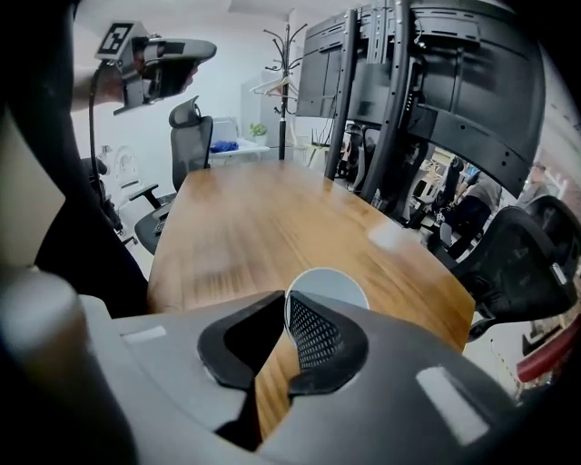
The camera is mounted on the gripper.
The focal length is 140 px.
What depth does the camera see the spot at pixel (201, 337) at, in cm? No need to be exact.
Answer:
4 centimetres, roughly.
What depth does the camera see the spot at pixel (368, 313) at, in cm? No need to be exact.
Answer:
7 centimetres, roughly.
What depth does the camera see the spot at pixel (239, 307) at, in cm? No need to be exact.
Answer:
8 centimetres, roughly.
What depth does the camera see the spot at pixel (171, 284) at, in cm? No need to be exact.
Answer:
17 centimetres, roughly.
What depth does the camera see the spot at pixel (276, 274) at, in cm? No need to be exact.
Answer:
21 centimetres, roughly.
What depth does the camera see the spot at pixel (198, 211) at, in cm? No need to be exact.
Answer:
33 centimetres, roughly.
